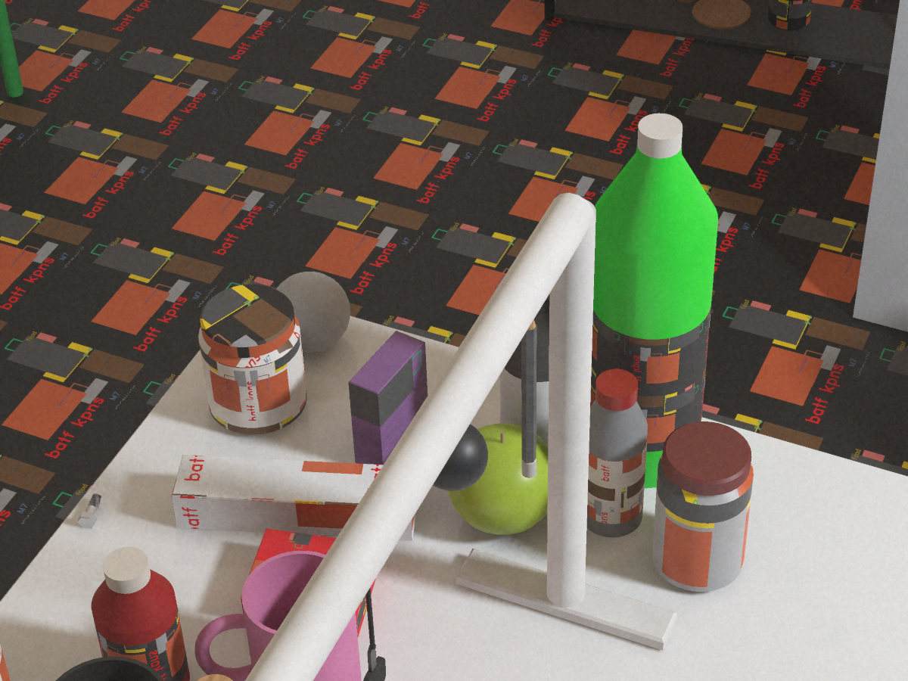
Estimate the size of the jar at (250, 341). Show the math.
Real size ≈ 11.8 cm
Edges: (242, 285), (263, 433)
Size in pixels = √((263 − 242)² + (433 − 285)²) = 149 px
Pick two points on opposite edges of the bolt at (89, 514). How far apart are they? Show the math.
Real size ≈ 2.8 cm
Edges: (83, 527), (99, 495)
Size in pixels = √((99 − 83)² + (527 − 495)²) = 36 px
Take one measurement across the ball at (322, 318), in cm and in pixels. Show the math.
Real size ≈ 6.4 cm
Edges: (303, 272), (333, 344)
Size in pixels = √((333 − 303)² + (344 − 272)²) = 78 px
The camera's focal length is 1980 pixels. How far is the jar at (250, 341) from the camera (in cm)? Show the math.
Distance from the camera = focal length × real size / size in pixels = 1980 × 11.8 / 149 = 156.8 cm
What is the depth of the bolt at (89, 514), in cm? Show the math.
Distance from the camera = focal length × real size / size in pixels = 1980 × 2.8 / 36 = 154.0 cm
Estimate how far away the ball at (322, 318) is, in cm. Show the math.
Distance from the camera = focal length × real size / size in pixels = 1980 × 6.4 / 78 = 162.5 cm
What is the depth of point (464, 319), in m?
2.94
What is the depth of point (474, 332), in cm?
110.0
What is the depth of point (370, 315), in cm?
295.5
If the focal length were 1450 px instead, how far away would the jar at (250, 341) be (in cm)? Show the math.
Distance from the camera = focal length × real size / size in pixels = 1450 × 11.8 / 149 = 114.8 cm
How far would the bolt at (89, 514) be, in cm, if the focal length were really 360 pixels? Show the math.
Distance from the camera = focal length × real size / size in pixels = 360 × 2.8 / 36 = 28.0 cm
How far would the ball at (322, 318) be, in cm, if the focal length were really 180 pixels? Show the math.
Distance from the camera = focal length × real size / size in pixels = 180 × 6.4 / 78 = 14.8 cm
